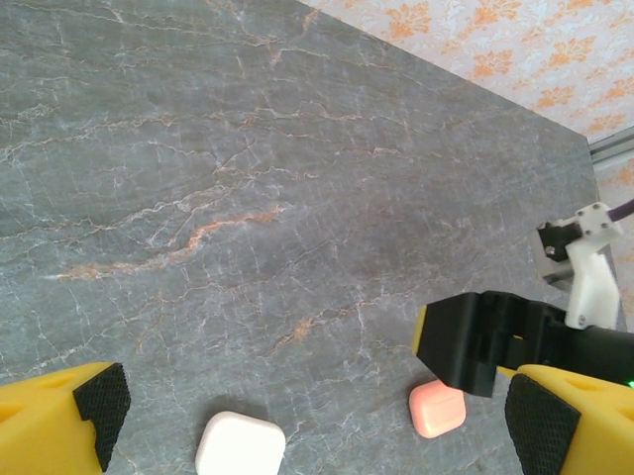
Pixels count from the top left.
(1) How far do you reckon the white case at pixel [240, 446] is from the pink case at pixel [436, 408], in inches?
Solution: approximately 7.2 inches
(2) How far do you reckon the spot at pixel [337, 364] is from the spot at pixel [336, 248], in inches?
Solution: approximately 4.0 inches
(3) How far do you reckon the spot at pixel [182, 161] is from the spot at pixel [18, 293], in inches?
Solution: approximately 5.6 inches
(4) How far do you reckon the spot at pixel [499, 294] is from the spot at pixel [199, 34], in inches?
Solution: approximately 12.7 inches
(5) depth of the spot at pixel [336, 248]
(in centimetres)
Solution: approximately 36.1 centimetres
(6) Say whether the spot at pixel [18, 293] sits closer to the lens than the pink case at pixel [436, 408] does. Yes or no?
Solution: yes
